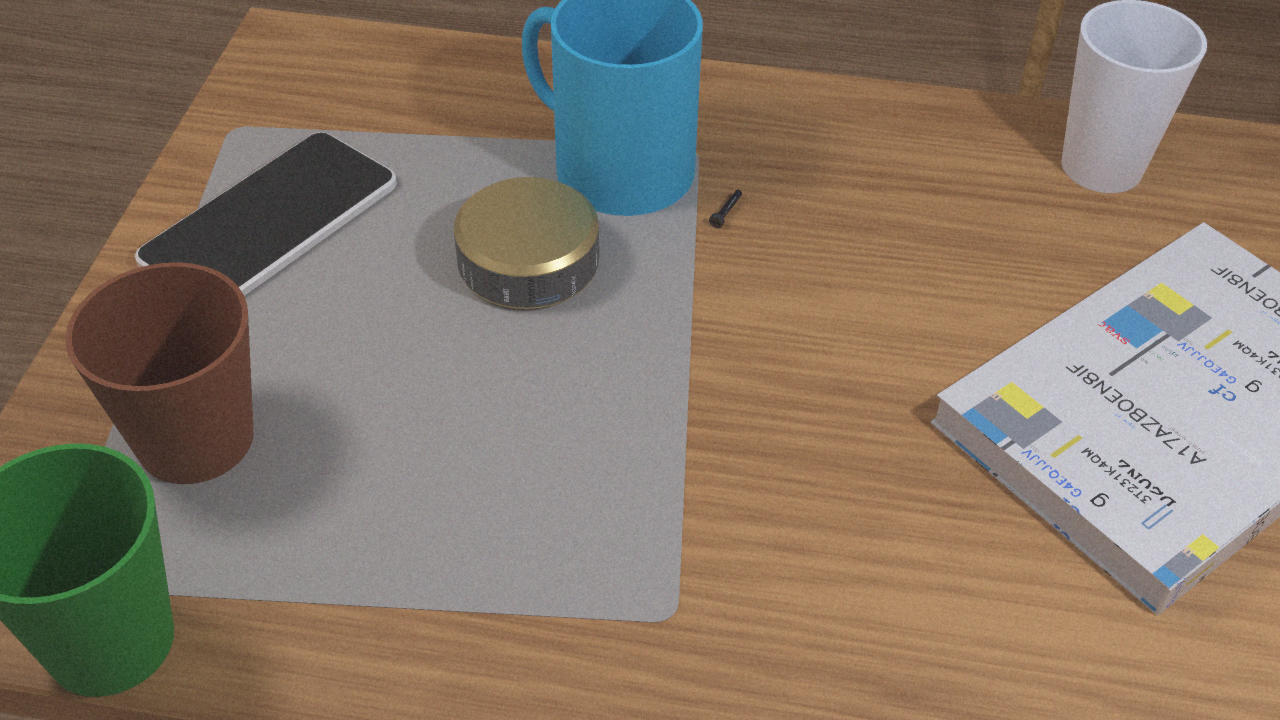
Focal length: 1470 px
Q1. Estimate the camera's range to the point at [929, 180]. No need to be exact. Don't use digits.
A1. Nine hundred forty-three millimetres.

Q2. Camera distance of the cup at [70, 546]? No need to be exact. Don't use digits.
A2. Six hundred ninety-five millimetres.

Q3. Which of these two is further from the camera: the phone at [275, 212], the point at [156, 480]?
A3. The phone at [275, 212].

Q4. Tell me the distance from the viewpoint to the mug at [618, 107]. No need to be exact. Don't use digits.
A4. Eight hundred fifty-four millimetres.

